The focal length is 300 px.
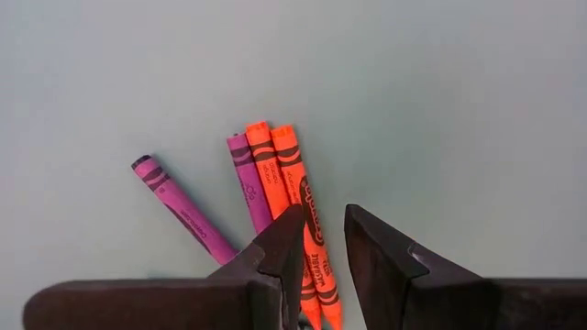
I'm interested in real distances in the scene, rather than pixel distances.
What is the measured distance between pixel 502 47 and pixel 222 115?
4.13 inches

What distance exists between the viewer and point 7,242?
0.418ft

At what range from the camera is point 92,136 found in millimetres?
117

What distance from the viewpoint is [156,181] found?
116 millimetres

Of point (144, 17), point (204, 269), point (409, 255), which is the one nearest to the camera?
point (409, 255)

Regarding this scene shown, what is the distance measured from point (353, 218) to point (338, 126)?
0.123ft

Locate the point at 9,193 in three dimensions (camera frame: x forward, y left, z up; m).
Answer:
(0.123, 0.120, -0.011)

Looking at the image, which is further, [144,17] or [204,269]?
[204,269]

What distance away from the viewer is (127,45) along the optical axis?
10.9 cm

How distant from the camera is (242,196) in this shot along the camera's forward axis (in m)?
0.120

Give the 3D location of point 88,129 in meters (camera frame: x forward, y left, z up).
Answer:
(0.116, 0.082, 0.015)

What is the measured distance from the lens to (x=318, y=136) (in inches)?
4.48

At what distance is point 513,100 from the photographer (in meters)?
0.109

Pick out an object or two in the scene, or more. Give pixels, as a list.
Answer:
- orange crayon (307, 203)

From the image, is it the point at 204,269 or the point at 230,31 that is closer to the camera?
the point at 230,31

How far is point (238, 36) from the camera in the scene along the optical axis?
107 mm

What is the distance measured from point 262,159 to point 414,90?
2.42 inches

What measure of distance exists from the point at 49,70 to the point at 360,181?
127 mm
